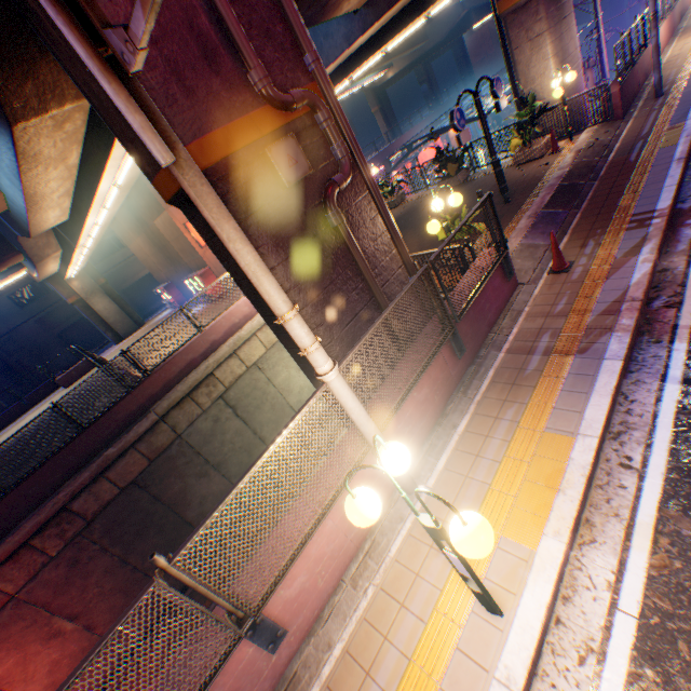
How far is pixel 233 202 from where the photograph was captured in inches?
192

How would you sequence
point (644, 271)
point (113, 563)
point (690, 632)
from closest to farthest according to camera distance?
point (690, 632), point (644, 271), point (113, 563)

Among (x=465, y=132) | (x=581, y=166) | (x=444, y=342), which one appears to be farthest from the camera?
(x=581, y=166)

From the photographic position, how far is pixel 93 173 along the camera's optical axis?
29.0 feet

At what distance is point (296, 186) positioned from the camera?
5.47 m

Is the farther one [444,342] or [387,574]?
[444,342]

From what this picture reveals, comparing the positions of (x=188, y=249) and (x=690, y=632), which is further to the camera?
(x=188, y=249)

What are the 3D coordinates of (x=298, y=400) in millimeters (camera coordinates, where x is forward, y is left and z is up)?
(16453, 2237, -2597)

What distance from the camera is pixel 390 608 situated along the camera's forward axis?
3.88 metres

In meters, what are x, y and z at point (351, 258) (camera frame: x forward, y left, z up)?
(6.28, -0.11, 1.58)

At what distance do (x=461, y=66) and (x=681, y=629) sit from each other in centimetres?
8302

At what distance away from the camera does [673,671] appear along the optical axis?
2.74 metres

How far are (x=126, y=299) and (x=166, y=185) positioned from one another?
137 ft

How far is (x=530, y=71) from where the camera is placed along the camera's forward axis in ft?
41.5

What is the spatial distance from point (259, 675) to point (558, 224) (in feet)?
33.2

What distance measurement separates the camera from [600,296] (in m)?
5.98

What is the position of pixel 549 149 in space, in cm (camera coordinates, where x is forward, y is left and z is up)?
(1278, -753, 725)

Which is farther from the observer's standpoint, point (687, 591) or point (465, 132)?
point (465, 132)

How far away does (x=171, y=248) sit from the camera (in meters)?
23.4

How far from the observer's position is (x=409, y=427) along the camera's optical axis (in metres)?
5.16

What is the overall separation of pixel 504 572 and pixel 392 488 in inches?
67.2

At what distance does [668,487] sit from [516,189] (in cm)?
1041

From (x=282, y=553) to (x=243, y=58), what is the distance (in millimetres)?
6106
